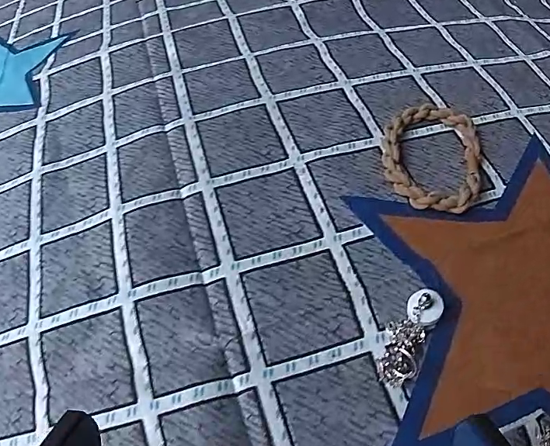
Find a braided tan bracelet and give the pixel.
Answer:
[433,159]

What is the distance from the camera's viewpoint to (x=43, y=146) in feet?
0.722

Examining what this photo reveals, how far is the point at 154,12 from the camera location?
0.961 feet

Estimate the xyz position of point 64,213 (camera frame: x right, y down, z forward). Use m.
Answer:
(-0.090, -0.006, 0.193)

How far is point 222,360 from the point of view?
15.0 cm

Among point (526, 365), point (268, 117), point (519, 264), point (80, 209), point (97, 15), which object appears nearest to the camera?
point (526, 365)

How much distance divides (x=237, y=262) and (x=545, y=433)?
4.81 inches

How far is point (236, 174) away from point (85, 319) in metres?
0.084

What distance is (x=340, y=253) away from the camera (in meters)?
0.171

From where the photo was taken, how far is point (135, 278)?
0.169 metres

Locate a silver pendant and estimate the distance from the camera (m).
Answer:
(413,333), 0.149 m

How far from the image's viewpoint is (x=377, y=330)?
153mm

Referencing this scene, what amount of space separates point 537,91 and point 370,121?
4.00 inches

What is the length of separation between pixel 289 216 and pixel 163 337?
0.216ft

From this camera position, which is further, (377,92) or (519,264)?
(377,92)

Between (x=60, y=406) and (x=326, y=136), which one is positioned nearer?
(x=60, y=406)

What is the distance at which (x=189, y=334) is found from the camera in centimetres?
15.5

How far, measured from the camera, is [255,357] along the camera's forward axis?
150 millimetres

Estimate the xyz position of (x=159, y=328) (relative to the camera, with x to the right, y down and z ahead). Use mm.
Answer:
(-39, 35, 156)
